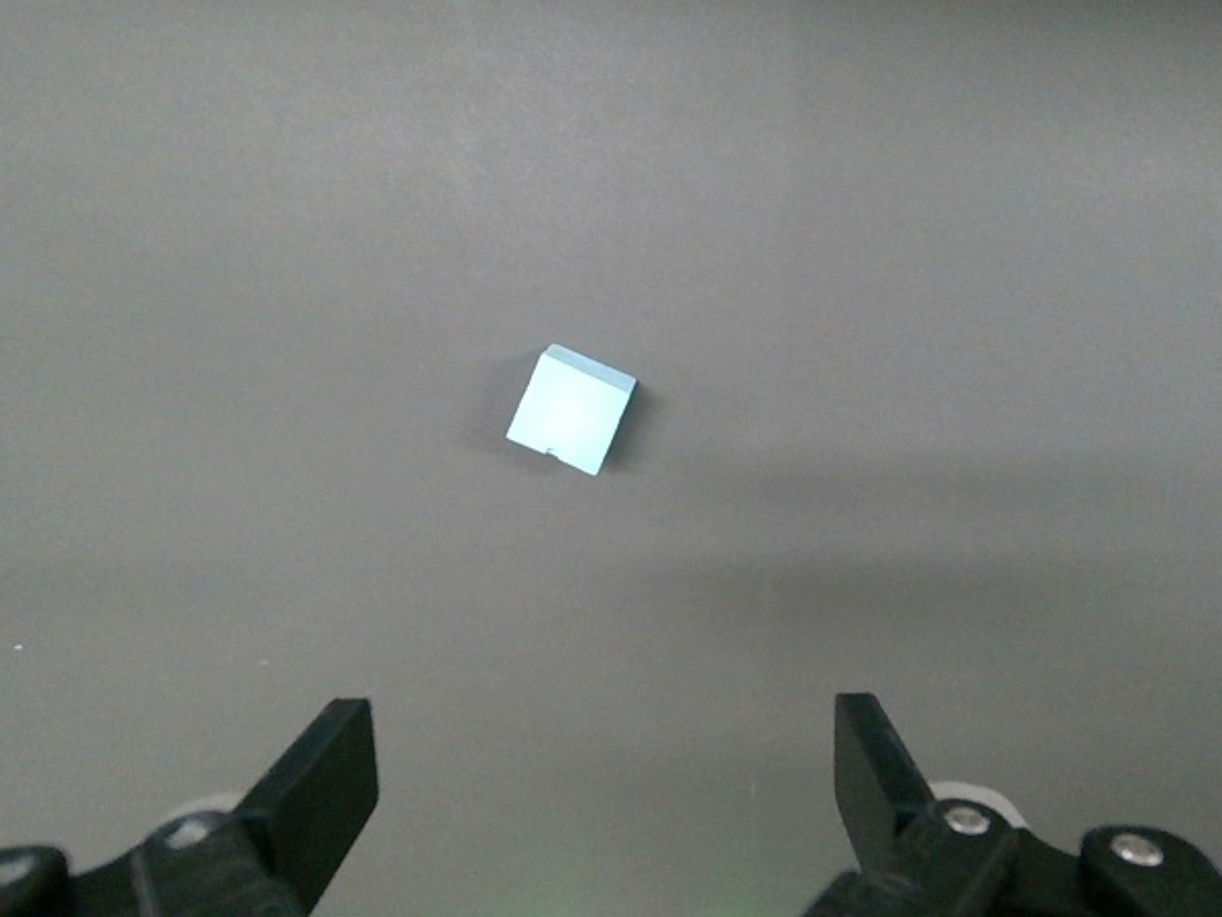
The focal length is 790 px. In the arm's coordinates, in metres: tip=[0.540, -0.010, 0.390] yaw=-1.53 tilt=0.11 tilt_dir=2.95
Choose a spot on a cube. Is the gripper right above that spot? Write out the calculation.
Cube: at (577, 398)
Where the gripper would land: (657, 429)
Offset right in the image ~ -0.047 m
Offset up in the image ~ 0.030 m
Image right, in the arm's axes = (cos(yaw), sin(yaw)) = (cos(-1.53), sin(-1.53)) = (0.041, -0.999)
Image up, in the arm's axes = (-sin(yaw), cos(yaw)) = (0.999, 0.041)
Move = offset right * image right + offset up * image up = -0.047 * (0.041, -0.999) + 0.030 * (0.999, 0.041) = (0.028, 0.048) m
New position = tip + move = (0.540, -0.010) + (0.028, 0.048) = (0.568, 0.038) m
Distance to move = sqrt(0.028**2 + 0.048**2) = 0.056 m
Lined up (within 0.02 m)? 0.056 >= 0.02, so no
